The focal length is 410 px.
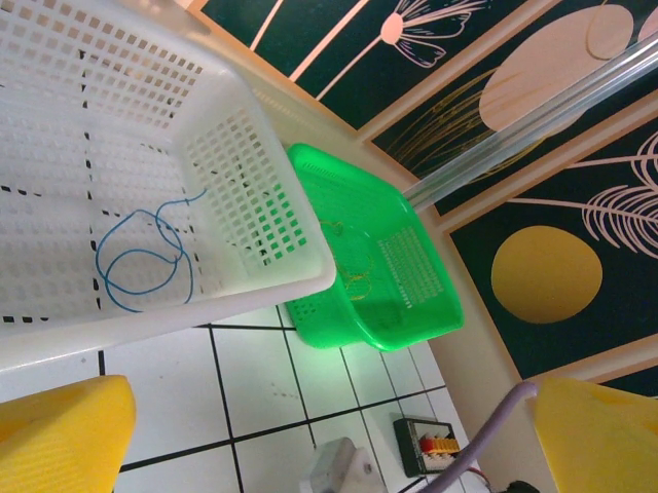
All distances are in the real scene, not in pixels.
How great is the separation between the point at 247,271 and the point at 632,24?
70.3 centimetres

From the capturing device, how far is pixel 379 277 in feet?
2.341

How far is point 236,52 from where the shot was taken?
471 mm

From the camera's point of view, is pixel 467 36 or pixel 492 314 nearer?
pixel 467 36

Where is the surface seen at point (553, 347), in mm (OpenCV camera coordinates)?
(392, 171, 698)

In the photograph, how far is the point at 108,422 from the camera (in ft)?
0.277

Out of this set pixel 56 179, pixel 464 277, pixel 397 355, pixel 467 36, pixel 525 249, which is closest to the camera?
pixel 56 179

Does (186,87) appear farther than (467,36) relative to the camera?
No

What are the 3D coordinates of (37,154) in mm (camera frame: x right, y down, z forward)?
(-227, -74, 316)

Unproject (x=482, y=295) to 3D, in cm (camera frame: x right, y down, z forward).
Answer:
(30.1, 9.0, 78.4)

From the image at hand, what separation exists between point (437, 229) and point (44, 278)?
0.728 m

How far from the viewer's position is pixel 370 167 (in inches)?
30.09

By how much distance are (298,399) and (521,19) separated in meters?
0.575

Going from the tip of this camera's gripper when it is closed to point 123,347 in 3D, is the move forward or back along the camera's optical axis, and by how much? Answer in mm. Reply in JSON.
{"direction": "forward", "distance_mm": 204}

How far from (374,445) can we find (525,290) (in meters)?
0.435

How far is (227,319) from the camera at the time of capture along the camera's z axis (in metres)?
0.392

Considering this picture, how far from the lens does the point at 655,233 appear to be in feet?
2.105

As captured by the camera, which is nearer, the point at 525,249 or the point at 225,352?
the point at 225,352

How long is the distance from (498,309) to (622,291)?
0.197 metres

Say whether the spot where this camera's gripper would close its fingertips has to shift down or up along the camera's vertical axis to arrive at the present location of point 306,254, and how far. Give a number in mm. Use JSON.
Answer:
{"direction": "up", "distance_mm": 29}

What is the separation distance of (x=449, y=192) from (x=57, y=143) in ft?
2.305

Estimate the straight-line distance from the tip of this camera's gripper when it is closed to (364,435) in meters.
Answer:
0.419

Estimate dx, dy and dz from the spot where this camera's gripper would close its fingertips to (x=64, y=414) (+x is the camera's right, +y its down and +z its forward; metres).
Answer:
(-0.048, -0.005, -0.022)

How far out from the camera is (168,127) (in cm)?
43.2

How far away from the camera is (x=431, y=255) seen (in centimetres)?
71.2

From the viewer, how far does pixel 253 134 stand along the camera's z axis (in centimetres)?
42.2

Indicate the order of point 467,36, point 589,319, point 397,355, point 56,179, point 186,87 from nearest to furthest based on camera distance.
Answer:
point 56,179, point 186,87, point 467,36, point 397,355, point 589,319
